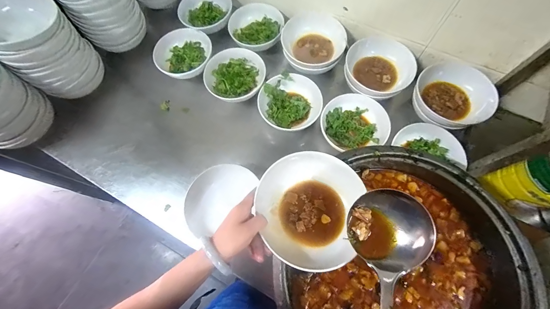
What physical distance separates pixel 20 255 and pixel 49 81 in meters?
1.403

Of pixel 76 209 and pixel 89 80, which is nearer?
pixel 89 80

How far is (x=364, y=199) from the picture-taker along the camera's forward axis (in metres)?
0.360

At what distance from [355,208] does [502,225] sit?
12.21 inches

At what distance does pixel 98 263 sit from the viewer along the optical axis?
140.6 centimetres

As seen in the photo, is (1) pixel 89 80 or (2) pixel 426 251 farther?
(1) pixel 89 80

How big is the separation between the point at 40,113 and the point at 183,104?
1.243 ft

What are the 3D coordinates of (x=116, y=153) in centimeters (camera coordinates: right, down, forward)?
(-46.3, -0.4, 71.9)

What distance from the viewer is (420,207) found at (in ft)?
1.055

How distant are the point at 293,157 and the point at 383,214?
170mm

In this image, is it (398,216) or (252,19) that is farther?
(252,19)

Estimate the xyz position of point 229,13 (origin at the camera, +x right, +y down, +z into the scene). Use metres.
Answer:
(-0.153, -0.470, 0.823)

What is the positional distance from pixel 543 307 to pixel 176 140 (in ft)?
2.821

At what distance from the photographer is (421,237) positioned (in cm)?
31.9

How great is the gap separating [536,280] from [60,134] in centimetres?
123.1

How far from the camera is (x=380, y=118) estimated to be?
686 millimetres

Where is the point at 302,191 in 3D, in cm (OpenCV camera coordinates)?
(5.0, 6.8, 45.4)

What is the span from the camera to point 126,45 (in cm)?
81.0

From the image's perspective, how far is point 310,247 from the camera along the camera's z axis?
0.417 meters

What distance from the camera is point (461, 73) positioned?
0.649 metres

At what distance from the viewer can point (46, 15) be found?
66.4cm

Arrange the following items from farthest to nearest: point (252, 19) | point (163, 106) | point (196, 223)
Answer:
point (252, 19), point (163, 106), point (196, 223)

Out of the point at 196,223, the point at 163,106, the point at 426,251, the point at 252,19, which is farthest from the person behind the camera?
the point at 252,19
